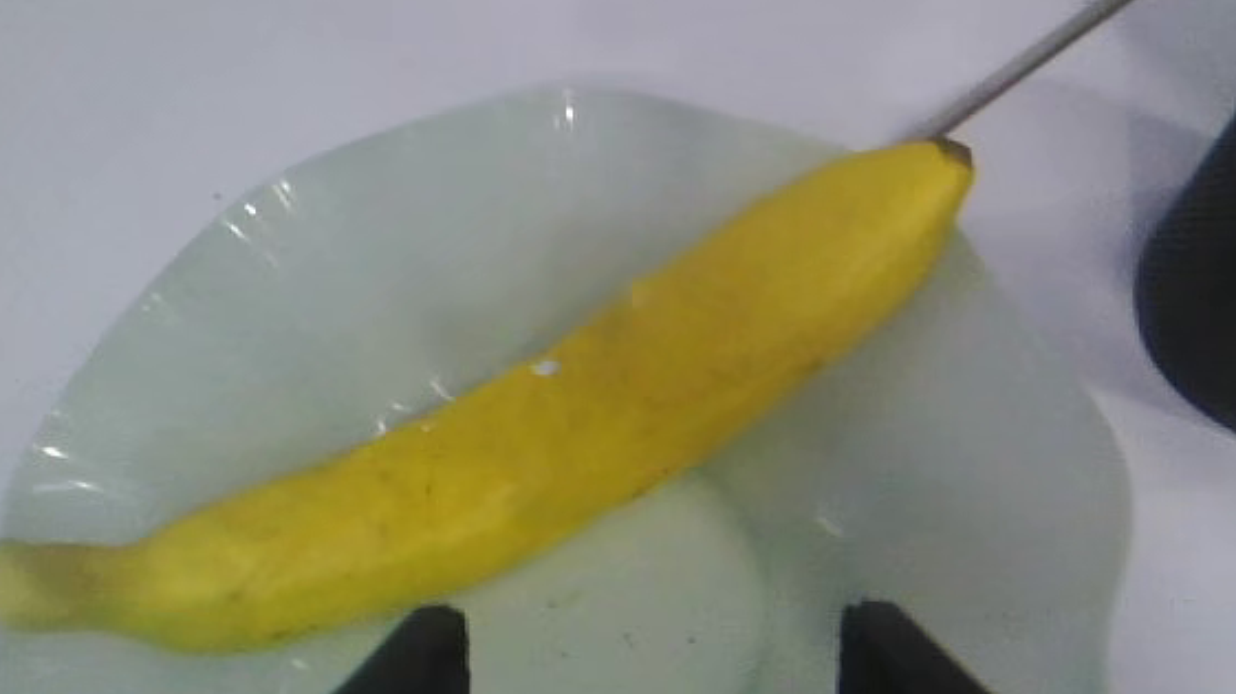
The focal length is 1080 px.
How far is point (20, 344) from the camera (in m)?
0.283
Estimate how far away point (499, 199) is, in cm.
25.1
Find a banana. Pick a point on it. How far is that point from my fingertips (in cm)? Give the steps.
Where the fingertips would meet: at (653, 680), depth: about 12.0 cm
Banana: at (395, 525), depth: about 20.8 cm
Ahead = object depth - fingertip depth = 20.8 - 12.0 = 8.8 cm
Right of the fingertips: about -4.8 cm
Down from the fingertips: about -0.7 cm
Straight-line distance = sqrt(ahead^2 + right^2 + down^2) = sqrt(8.8^2 + (-4.8)^2 + (-0.7)^2) = 10.0 cm
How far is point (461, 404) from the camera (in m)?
0.226
